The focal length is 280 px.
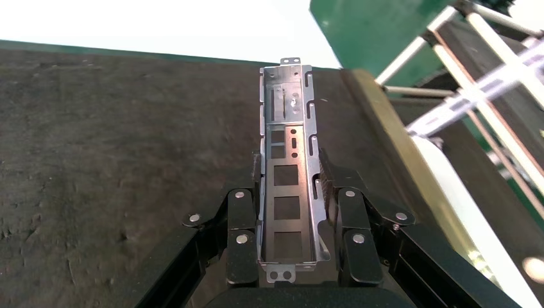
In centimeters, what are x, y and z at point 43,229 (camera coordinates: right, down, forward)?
(-13.3, 4.2, 16.0)

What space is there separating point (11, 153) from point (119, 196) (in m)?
0.07

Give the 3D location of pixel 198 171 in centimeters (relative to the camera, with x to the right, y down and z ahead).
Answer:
(-5.8, 1.1, 21.9)

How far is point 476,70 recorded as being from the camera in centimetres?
81.0

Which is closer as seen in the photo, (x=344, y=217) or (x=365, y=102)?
(x=344, y=217)

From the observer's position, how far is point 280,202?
0.493 feet

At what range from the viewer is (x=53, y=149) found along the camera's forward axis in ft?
0.60

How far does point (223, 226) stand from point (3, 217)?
138mm

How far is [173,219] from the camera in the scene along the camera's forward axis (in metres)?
0.19

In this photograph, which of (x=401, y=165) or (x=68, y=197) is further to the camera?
(x=401, y=165)

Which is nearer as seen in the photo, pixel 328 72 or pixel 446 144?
pixel 328 72

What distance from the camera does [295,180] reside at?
0.517 ft

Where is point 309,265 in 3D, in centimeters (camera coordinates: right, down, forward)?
(1.8, 5.2, 13.4)

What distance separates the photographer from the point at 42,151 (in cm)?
18.0

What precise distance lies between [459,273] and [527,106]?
907mm

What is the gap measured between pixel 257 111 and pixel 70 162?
162 mm

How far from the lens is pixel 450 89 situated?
124.7 cm

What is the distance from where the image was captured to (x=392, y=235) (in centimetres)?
10.6

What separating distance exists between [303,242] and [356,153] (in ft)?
0.65

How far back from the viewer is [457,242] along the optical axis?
30.0 centimetres

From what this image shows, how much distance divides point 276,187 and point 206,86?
0.519 feet

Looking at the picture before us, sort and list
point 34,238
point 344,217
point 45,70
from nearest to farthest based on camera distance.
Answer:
point 344,217 → point 34,238 → point 45,70

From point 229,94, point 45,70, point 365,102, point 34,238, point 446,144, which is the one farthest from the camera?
point 446,144
